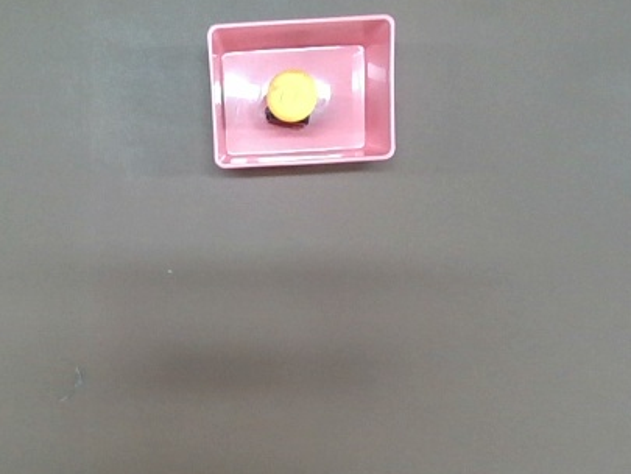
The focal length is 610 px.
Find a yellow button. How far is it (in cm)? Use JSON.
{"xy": [292, 97], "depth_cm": 45.8}
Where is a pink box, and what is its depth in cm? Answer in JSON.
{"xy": [346, 53], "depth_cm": 52.7}
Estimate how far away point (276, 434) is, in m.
0.602
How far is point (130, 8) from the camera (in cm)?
52.4
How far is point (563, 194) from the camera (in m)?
0.554
